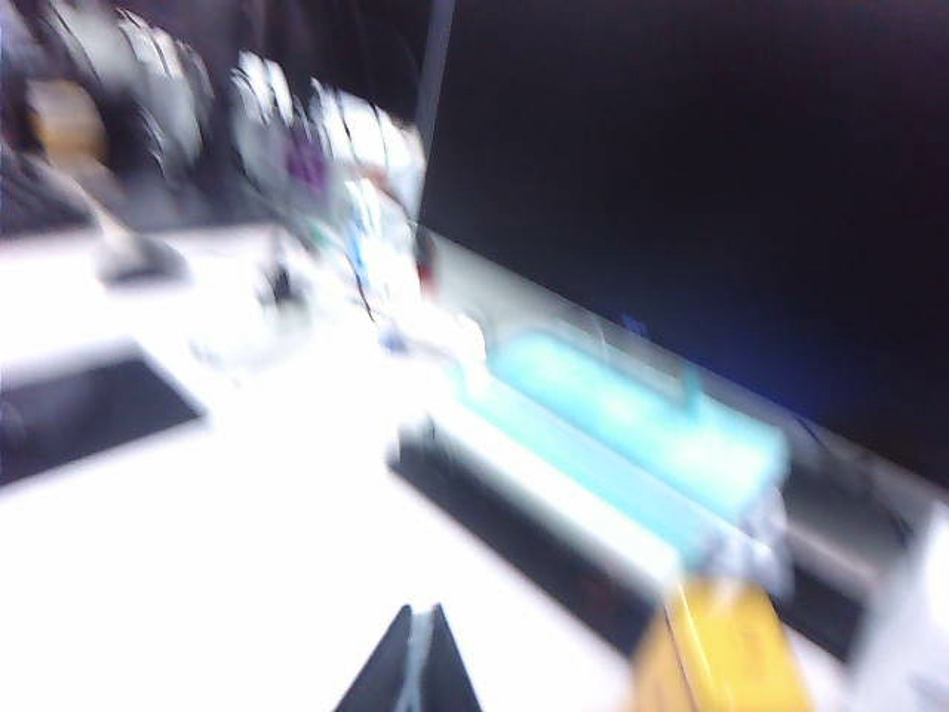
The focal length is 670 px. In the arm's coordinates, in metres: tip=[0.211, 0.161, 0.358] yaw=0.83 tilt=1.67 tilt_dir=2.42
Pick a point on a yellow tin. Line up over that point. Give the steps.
Yellow tin: at (727, 653)
Where the gripper would land: below the picture
Offset right in the picture ≈ 0.170 m
Offset up in the picture ≈ 0.179 m
Picture right, in the arm's axes = (cos(yaw), sin(yaw)) = (cos(0.83), sin(0.83)) = (0.675, 0.738)
Picture up, in the arm's axes = (-sin(yaw), cos(yaw)) = (-0.738, 0.675)
Move = offset right × picture right + offset up × picture up = 0.170 × (0.675, 0.738) + 0.179 × (-0.738, 0.675) = (-0.017, 0.246) m
Goal = tip + move = (0.211, 0.161) + (-0.017, 0.246) = (0.194, 0.407) m
Length of the move = √((-0.017)² + 0.246²) = 0.247 m
Lined up already (within 0.02 m)? 0.247 ≥ 0.02, so no
